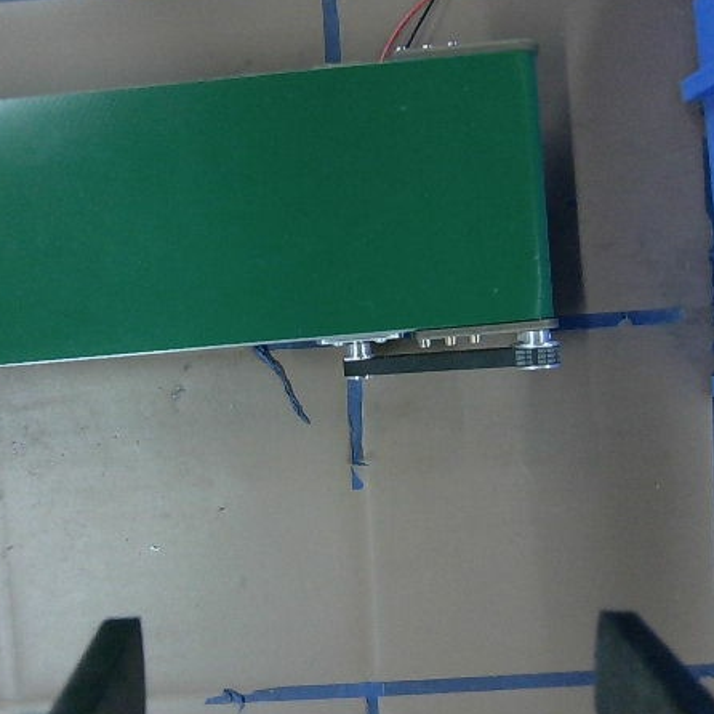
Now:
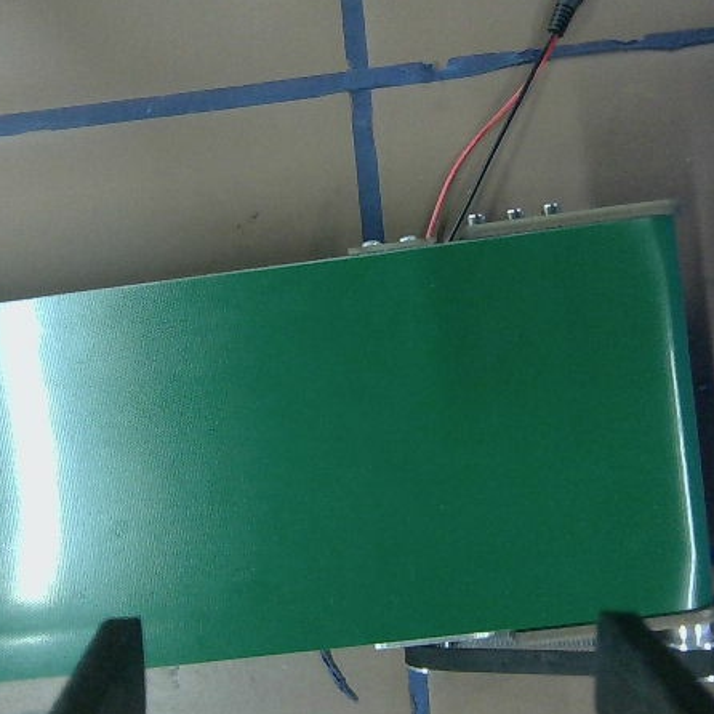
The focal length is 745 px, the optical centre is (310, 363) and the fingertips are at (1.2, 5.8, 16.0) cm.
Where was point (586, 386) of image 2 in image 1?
[471, 163]
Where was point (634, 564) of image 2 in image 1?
[498, 287]
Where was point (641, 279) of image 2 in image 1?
[510, 92]
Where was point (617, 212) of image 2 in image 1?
[495, 45]
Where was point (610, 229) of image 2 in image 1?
[491, 57]
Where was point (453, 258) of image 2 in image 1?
[384, 73]
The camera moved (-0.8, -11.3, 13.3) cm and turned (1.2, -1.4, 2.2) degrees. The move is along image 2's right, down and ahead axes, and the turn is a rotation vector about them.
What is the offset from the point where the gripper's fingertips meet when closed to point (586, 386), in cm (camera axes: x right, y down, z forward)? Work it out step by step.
Same point in image 1: (471, 163)
Lens distortion: small
With the camera's turn undone = (471, 163) rotated by (-1.2, 1.4, -2.2) degrees = (482, 172)
Parallax in y = 172 - 386 = -214 px
Pixels from centre = 172 - 363 = -191 px
Depth = (focal length * move down - pixels from centre * move ahead) / parallax = (745 * (-11.3) - (-191) * 13.3) / (-214) = (-8418.5 - (-2540.3)) / (-214) = -5878.2 / (-214) = 27.5 cm
Right of the camera = (x - centre x) * depth / focal length = (586 - 310) * 27.5 / 745 = 10.2 cm
Down from the camera = (y - centre y) * depth / focal length = (386 - 363) * 27.5 / 745 = 0.8 cm
From the fingertips = (right, down, depth) - fingertips = (10.2, 0.8, 27.5) - (1.2, 5.8, 16.0) = (9.0, -5.0, 11.5) cm
Between the fingers? no
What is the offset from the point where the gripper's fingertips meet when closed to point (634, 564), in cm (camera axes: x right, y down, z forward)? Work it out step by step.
Same point in image 1: (498, 287)
Lens distortion: small
With the camera's turn undone = (498, 287) rotated by (-1.2, 1.4, -2.2) degrees = (514, 295)
Parallax in y = 295 - 564 = -269 px
Pixels from centre = 295 - 363 = -68 px
Depth = (focal length * move down - pixels from centre * move ahead) / parallax = (745 * (-11.3) - (-68) * 13.3) / (-269) = (-8418.5 - (-904.4)) / (-269) = -7514.1 / (-269) = 27.9 cm
Right of the camera = (x - centre x) * depth / focal length = (634 - 310) * 27.9 / 745 = 12.1 cm
Down from the camera = (y - centre y) * depth / focal length = (564 - 363) * 27.9 / 745 = 7.5 cm
From the fingertips = (right, down, depth) - fingertips = (12.1, 7.5, 27.9) - (1.2, 5.8, 16.0) = (10.9, 1.7, 11.9) cm
Between the fingers? no
